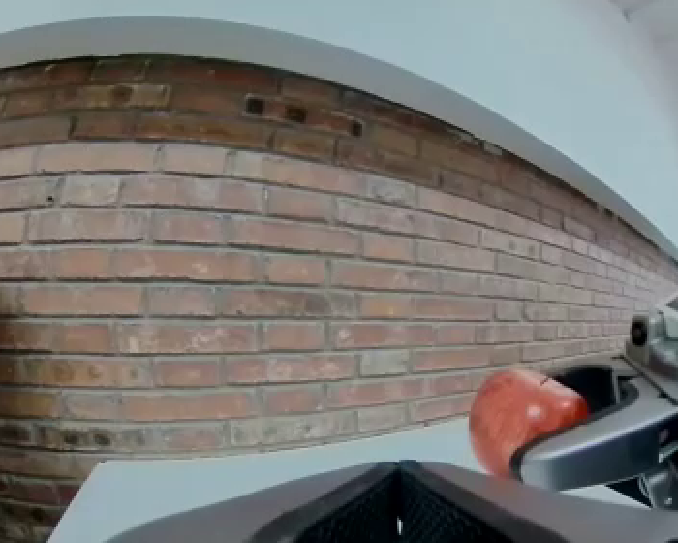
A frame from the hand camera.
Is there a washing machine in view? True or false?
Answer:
false
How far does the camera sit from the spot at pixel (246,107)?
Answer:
522 mm
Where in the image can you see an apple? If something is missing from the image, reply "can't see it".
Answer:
(520,414)
